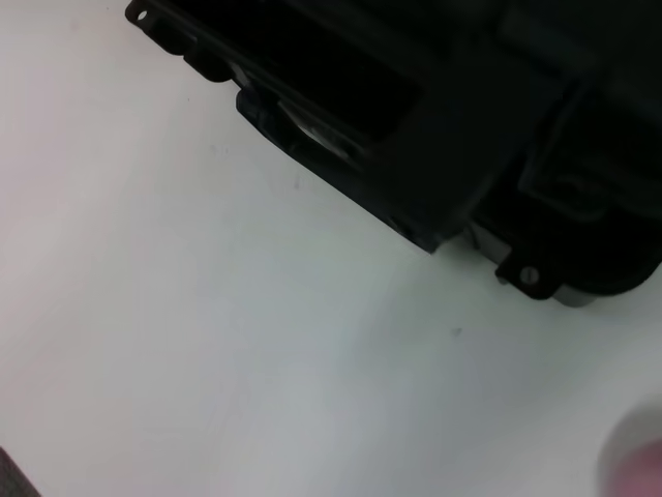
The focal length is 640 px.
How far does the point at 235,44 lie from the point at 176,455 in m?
0.216

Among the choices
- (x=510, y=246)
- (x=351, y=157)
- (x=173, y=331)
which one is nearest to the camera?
(x=510, y=246)

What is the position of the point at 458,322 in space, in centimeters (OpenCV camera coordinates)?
(7.0, 3.9, 31.3)

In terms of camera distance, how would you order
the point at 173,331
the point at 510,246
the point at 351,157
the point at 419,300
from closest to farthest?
the point at 510,246 < the point at 351,157 < the point at 419,300 < the point at 173,331

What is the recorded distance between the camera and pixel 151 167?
39.3 centimetres

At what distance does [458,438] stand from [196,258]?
17.2cm

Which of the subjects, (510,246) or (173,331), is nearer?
(510,246)

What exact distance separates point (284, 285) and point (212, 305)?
0.145ft

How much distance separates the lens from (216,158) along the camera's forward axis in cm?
37.9

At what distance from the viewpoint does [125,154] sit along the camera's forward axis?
40.1 cm

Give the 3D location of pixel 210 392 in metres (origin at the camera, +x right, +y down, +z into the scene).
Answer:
(-0.056, 0.081, 0.348)

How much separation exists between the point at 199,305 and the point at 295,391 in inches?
2.94

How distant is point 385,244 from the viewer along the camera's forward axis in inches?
13.14

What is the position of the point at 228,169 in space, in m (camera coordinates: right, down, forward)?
(-0.050, -0.043, 0.375)

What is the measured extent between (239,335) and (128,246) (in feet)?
0.305

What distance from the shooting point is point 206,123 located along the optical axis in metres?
0.387

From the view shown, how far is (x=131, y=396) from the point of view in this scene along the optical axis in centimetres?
36.4

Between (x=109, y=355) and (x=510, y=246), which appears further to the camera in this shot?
(x=109, y=355)

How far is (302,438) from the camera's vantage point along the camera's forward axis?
326 mm

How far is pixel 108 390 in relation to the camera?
0.370m

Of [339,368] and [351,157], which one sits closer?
[351,157]

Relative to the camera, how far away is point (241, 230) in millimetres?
363

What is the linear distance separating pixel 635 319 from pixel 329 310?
14.3 cm
